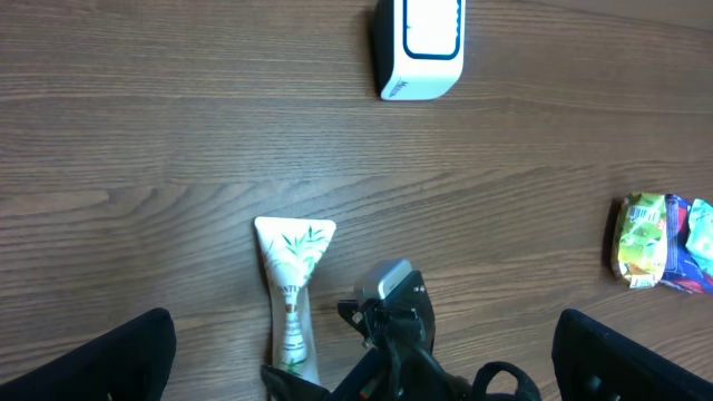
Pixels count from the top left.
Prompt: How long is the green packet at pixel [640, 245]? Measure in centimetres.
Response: Best guess, 13.7 cm.

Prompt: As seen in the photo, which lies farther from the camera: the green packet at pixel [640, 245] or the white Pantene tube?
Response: The green packet, it's more distant.

